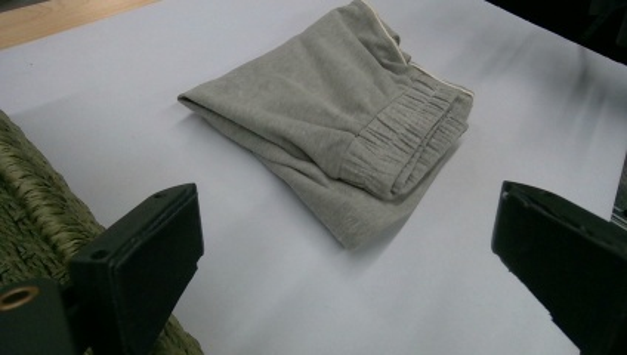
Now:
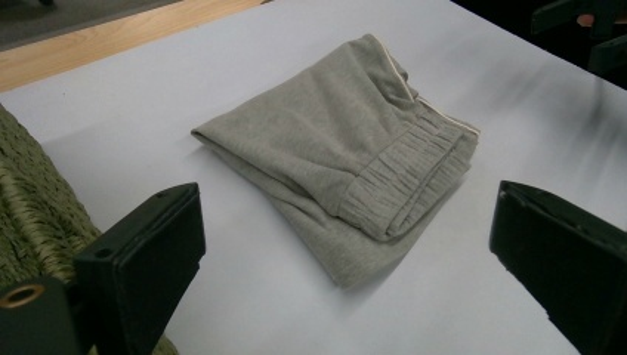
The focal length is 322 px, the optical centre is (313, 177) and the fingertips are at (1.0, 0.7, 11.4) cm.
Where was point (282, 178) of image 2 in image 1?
[279, 140]
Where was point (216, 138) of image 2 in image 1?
[206, 102]
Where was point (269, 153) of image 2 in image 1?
[264, 115]
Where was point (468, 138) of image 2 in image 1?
[463, 100]
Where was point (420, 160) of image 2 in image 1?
[420, 119]
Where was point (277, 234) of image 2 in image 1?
[276, 199]
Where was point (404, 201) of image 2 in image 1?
[407, 160]
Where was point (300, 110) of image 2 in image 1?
[292, 75]
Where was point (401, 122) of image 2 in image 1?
[396, 84]
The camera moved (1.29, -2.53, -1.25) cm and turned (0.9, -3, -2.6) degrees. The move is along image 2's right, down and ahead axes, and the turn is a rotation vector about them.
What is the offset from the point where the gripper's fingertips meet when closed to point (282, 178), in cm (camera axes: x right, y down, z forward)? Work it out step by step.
In image 1: (279, 140)
Lens distortion: small
Corrected for the turn = (279, 140) rotated by (-0.9, 3, 2.6) degrees = (298, 144)
Shift in y = 144 - 178 = -34 px
Pixels from centre = 144 - 177 = -33 px
Depth = (focal length * move down - pixels from centre * move ahead) / shift = (322 * (-2.53) - (-33) * (-1.25)) / (-34) = (-814.66 - 41.25) / (-34) = -855.91 / (-34) = 25.2 cm
Right of the camera = (x - centre x) * depth / focal length = (282 - 313) * 25.2 / 322 = -2.4 cm
Down from the camera = (y - centre y) * depth / focal length = (178 - 177) * 25.2 / 322 = 0.1 cm
Offset = (right, down, depth) - fingertips = (-2.4, 0.1, 25.2) - (1.0, 0.7, 11.4) = (-3.4, -0.6, 13.8) cm
If I closed now, would that point be between the fingertips? no
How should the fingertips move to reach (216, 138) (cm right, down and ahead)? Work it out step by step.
In image 1: (206, 102)
Lens distortion: small
Corrected for the turn = (206, 102) rotated by (-0.9, 3, 2.6) degrees = (228, 104)
Shift in y = 104 - 138 = -34 px
Pixels from centre = 104 - 177 = -73 px
Depth = (focal length * move down - pixels from centre * move ahead) / shift = (322 * (-2.53) - (-73) * (-1.25)) / (-34) = (-814.66 - 91.25) / (-34) = -905.91 / (-34) = 26.6 cm
Right of the camera = (x - centre x) * depth / focal length = (216 - 313) * 26.6 / 322 = -8.0 cm
Down from the camera = (y - centre y) * depth / focal length = (138 - 177) * 26.6 / 322 = -3.2 cm
Offset = (right, down, depth) - fingertips = (-8.0, -3.2, 26.6) - (1.0, 0.7, 11.4) = (-9.0, -3.9, 15.2) cm
If I closed now, would that point be between the fingertips? no
